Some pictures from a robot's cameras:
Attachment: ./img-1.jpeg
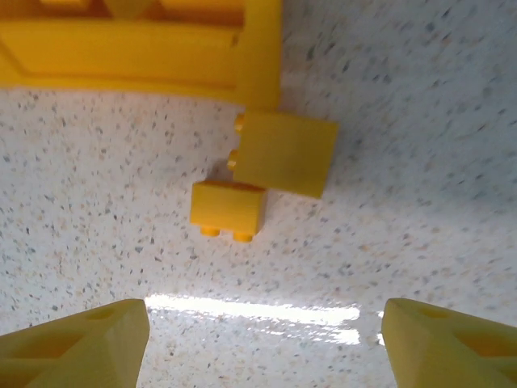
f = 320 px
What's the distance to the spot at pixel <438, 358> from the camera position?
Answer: 6.6 cm
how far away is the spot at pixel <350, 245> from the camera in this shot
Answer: 14.5 cm
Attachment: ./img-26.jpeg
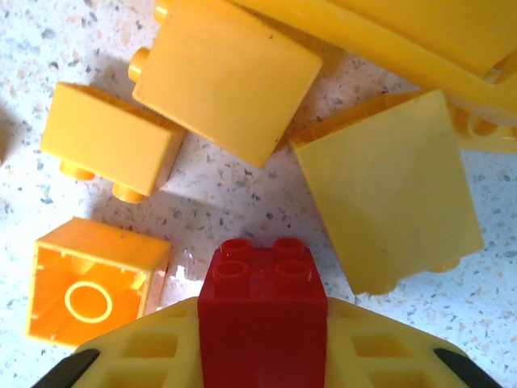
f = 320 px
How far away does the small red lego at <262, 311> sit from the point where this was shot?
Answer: 7.3 cm
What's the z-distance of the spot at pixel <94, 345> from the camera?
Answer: 6.5 cm
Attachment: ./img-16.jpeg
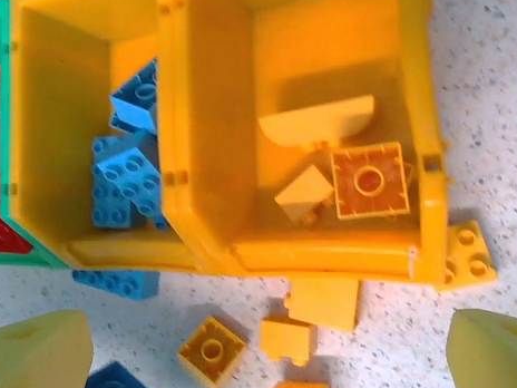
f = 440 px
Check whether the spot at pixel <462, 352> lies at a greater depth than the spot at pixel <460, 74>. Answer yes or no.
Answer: No
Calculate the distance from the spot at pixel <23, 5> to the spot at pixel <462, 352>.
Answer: 29.4 cm
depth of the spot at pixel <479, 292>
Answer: 23.2 cm
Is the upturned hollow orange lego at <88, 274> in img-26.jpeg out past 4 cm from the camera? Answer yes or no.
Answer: Yes
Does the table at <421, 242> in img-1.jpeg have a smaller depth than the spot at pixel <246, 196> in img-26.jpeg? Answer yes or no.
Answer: No
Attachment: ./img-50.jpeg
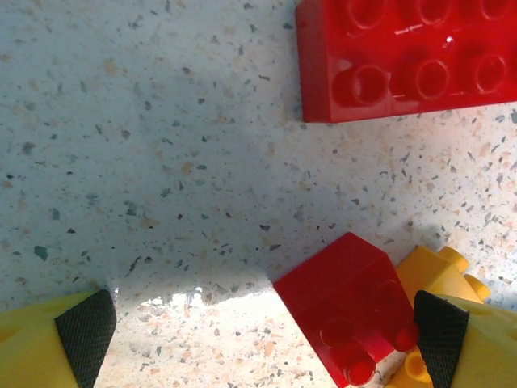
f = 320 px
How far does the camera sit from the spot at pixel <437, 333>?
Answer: 8.0 cm
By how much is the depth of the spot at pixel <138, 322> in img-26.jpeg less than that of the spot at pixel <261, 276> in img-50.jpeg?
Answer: 2.7 cm
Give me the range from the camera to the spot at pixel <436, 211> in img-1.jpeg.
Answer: 13.5 cm
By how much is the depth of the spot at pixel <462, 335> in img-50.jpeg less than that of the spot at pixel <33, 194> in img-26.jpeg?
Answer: 3.2 cm
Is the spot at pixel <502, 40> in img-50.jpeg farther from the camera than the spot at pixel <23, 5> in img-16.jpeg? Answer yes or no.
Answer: No
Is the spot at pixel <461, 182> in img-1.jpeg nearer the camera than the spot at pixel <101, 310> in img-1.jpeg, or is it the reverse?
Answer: The spot at pixel <101, 310> in img-1.jpeg
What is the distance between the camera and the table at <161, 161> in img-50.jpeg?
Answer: 8.7 cm
